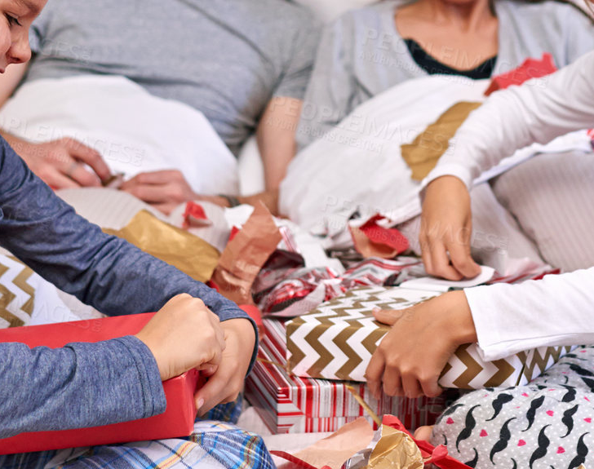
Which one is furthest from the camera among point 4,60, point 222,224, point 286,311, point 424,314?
point 222,224

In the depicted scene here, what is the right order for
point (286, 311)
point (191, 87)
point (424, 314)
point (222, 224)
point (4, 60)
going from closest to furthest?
1. point (4, 60)
2. point (424, 314)
3. point (286, 311)
4. point (222, 224)
5. point (191, 87)

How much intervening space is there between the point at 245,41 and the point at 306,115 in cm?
24

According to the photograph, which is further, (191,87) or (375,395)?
(191,87)

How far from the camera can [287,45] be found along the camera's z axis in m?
1.90

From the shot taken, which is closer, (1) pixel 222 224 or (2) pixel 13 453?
(2) pixel 13 453

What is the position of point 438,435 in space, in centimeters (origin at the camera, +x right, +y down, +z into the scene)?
(14, 20, 99)

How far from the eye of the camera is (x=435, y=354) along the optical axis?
975 millimetres

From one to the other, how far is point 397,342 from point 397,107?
672 millimetres

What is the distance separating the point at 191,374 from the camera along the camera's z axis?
867mm

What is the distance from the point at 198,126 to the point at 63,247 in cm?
73

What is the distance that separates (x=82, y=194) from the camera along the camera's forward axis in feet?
4.64

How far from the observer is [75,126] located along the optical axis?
5.41 feet

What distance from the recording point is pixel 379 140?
1548 millimetres

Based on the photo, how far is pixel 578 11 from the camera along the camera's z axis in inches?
69.2

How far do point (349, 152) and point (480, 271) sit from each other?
42 centimetres

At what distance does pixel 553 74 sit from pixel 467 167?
0.58ft

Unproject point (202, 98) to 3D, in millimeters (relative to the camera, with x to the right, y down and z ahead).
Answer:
(-174, -253, 1820)

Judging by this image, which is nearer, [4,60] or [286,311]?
[4,60]

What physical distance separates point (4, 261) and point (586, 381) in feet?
2.10

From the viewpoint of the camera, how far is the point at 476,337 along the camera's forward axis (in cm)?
98

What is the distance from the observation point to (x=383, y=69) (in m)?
1.73

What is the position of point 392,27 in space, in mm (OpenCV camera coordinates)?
(174, -375, 1769)
